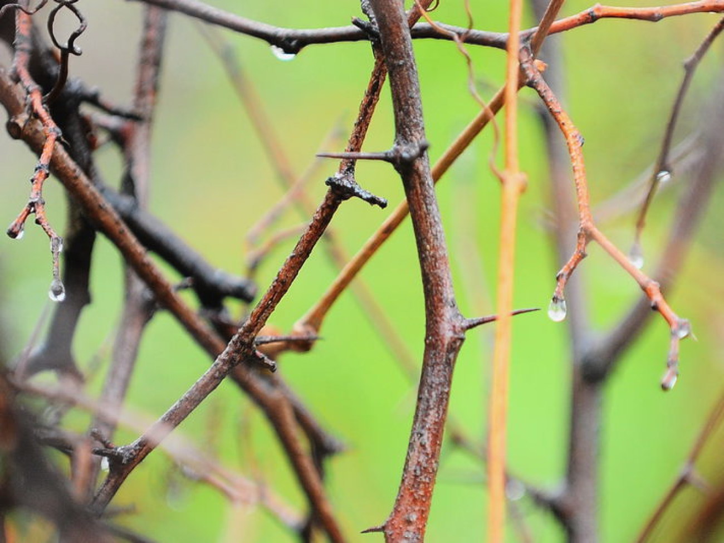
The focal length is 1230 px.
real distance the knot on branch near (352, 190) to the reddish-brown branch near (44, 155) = 6.5 cm
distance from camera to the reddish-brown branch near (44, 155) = 25.2 cm
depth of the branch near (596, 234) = 24.0 cm
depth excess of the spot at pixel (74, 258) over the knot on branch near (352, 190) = 7.2 cm
